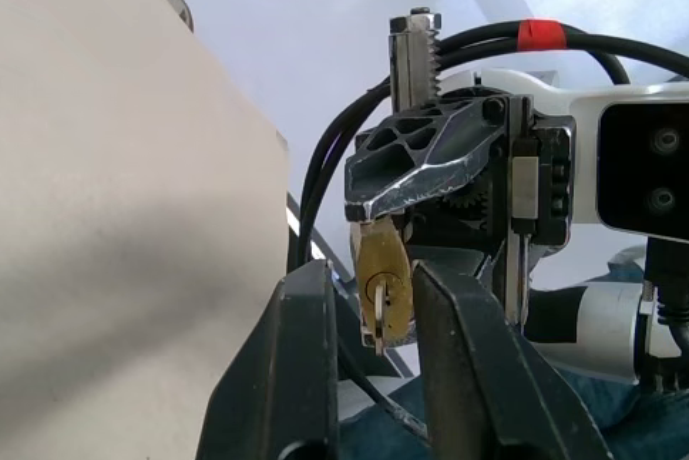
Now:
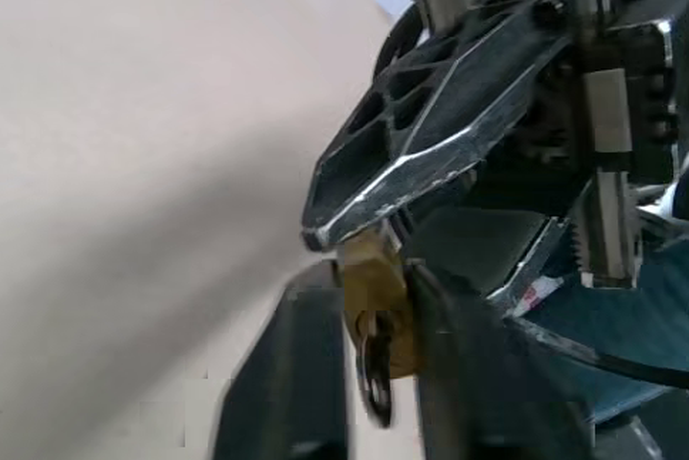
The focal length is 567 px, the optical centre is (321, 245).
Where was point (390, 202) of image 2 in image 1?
moved
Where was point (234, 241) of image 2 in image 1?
[127, 298]
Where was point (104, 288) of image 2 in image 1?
out of view
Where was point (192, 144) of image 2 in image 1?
[98, 199]
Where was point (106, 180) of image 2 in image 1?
[8, 212]
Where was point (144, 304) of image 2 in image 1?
[29, 342]
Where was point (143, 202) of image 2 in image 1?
[42, 242]
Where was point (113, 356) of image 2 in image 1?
out of view
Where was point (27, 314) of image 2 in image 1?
out of view
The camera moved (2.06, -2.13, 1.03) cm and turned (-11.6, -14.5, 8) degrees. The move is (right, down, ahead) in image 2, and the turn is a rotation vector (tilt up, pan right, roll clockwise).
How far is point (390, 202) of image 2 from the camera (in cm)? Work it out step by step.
Same point in image 1: it moved, so can't triangulate
Depth ≈ 9.1 cm
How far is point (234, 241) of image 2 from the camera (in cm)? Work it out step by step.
Same point in image 1: (127, 298)
Lens distortion: small
Corrected for the turn = (127, 298) rotated by (11.6, 14.5, -8) degrees = (279, 198)
Parallax in x = 279 - 234 = 45 px
Pixels from centre = 279 - 321 = -42 px
Depth = (focal length * move right - pixels from centre * move ahead) / parallax = (567 * 2.06 - (-42) * 1.03) / 45 = (1168.02 - (-43.26)) / 45 = 1211.28 / 45 = 26.9 cm
